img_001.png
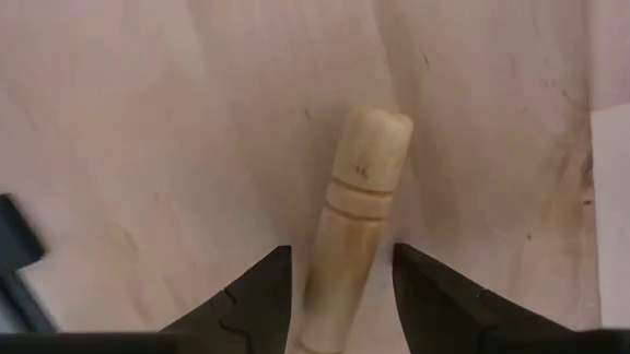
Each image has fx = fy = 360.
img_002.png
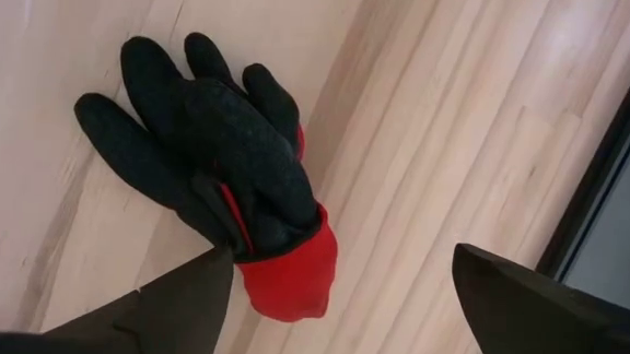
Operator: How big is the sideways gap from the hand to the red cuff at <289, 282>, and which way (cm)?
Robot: Left: 2.3 cm
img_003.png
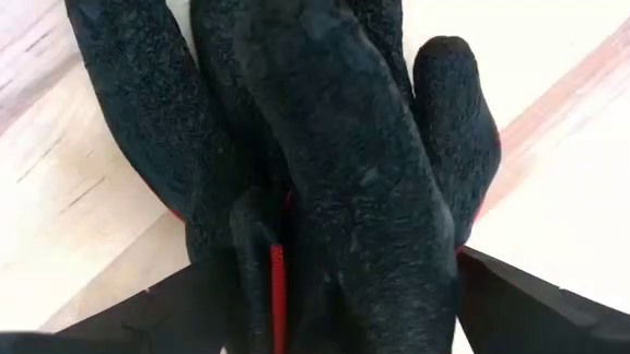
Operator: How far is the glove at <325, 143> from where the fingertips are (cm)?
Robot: 4.8 cm
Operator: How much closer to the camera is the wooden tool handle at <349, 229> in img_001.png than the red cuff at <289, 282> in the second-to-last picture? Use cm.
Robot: 11.1 cm
